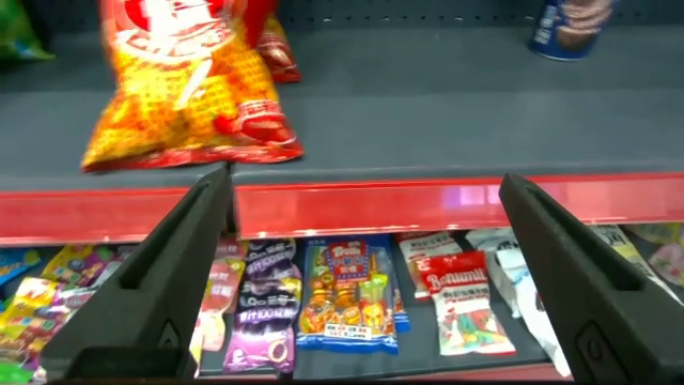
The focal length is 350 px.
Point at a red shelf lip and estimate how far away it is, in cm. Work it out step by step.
Pixel: (79, 215)
Edges: (93, 190), (95, 242)
Apparent span = sqrt((95 - 93)**2 + (242 - 190)**2) = 52 px
Real span ~ 3.9 cm
Depth = focal length * real span / apparent span = 350 * 3.9 / 52 = 26.2 cm
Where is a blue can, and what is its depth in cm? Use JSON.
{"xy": [573, 19], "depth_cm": 37.1}
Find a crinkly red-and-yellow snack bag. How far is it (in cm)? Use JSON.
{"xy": [193, 112], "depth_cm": 23.1}
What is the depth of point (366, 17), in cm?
45.0
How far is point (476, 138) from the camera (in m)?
0.288
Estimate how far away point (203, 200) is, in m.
0.106
